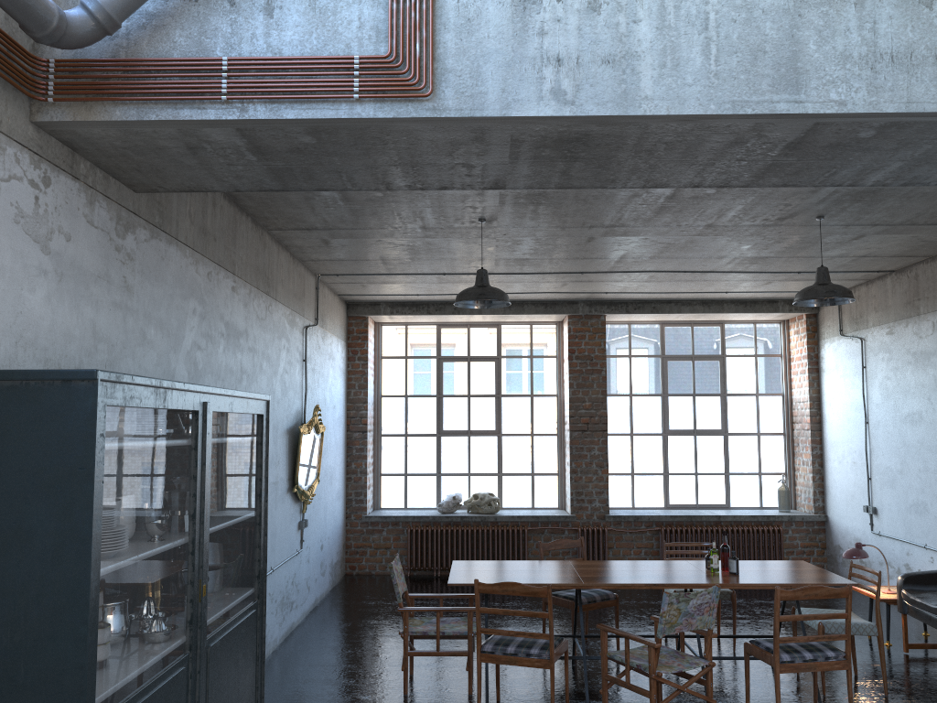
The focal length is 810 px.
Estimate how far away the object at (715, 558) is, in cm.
665.7
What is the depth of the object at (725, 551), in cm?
669.9
